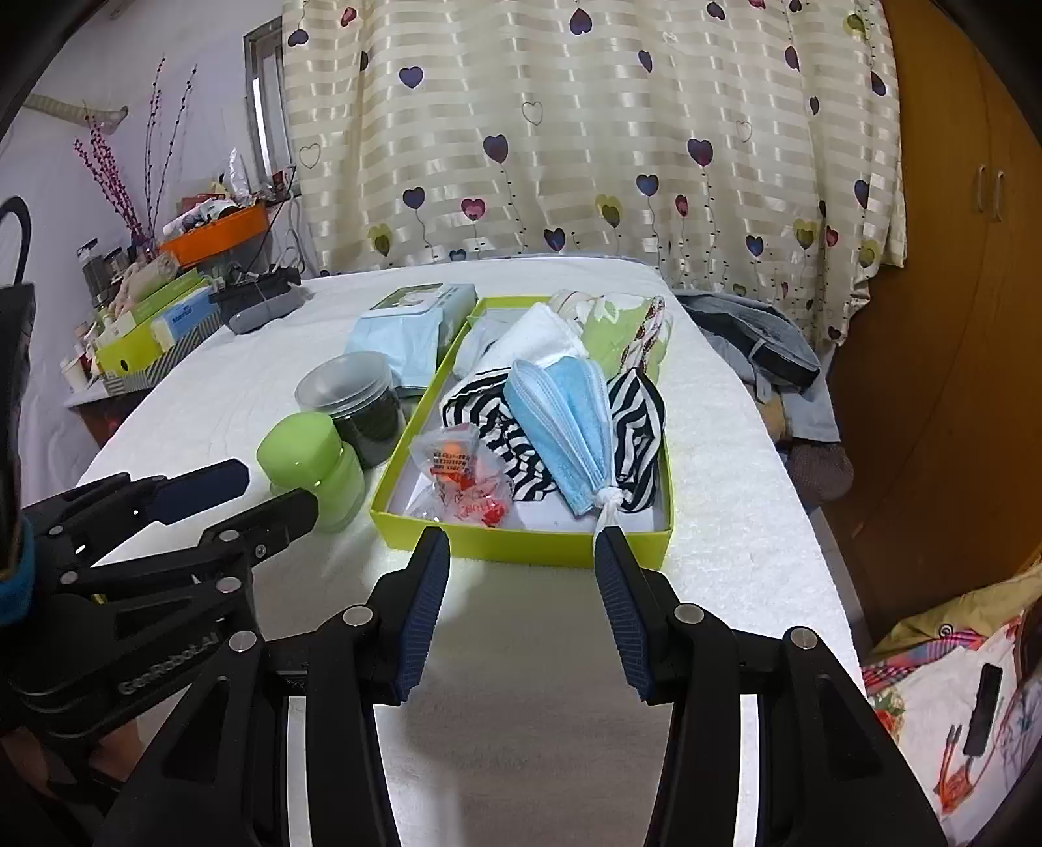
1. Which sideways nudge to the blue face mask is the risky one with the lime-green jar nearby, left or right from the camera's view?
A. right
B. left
B
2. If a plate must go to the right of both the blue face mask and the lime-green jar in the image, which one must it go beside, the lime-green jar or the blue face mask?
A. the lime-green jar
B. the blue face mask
B
